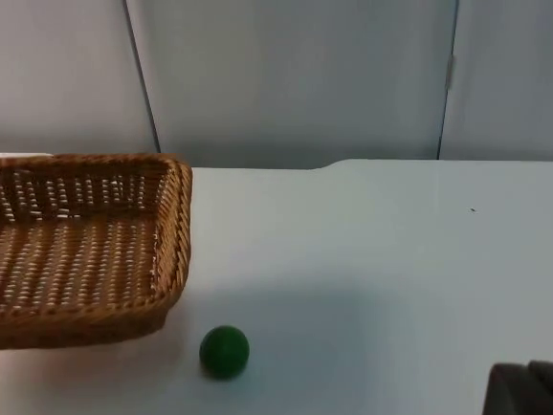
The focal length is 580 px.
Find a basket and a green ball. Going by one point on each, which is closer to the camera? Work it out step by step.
Basket: pixel (94, 227), depth ≈ 60.7 cm
Green ball: pixel (224, 348), depth ≈ 50.1 cm
Depths: 50.1 < 60.7
Answer: green ball
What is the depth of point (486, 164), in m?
0.775
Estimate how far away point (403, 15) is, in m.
0.707
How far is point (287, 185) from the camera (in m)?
0.759
